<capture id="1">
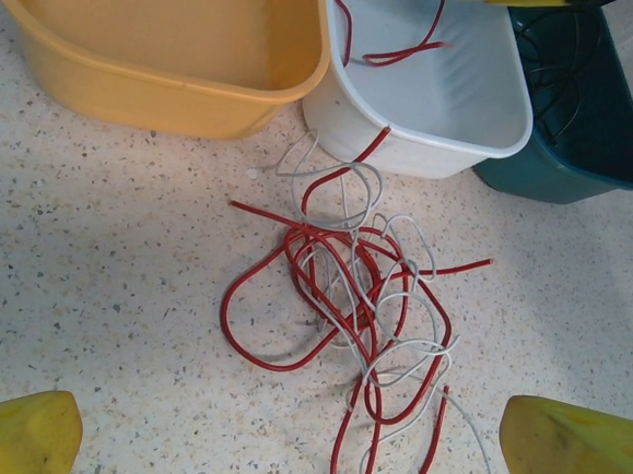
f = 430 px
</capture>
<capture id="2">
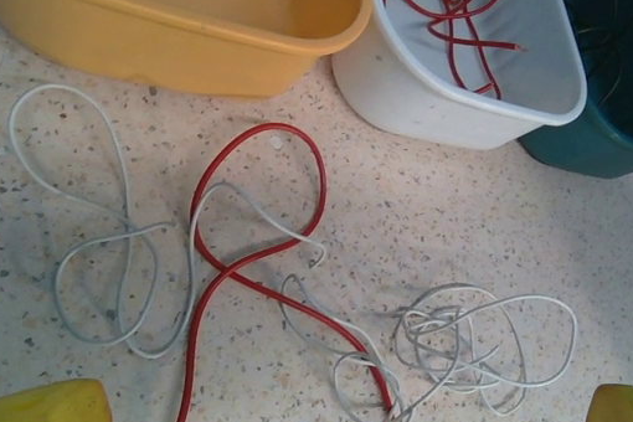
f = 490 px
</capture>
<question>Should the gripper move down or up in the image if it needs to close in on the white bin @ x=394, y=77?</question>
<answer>up</answer>
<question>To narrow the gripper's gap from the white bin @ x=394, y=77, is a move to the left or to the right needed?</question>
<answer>right</answer>
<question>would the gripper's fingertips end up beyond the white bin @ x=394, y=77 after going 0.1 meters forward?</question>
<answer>no</answer>
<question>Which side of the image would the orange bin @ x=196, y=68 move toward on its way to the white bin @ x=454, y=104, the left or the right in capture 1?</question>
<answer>right</answer>
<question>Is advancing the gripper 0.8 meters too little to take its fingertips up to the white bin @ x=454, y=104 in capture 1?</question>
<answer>no</answer>
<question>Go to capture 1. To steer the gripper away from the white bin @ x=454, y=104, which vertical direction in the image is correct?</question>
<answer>down</answer>
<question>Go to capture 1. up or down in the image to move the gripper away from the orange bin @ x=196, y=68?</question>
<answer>down</answer>
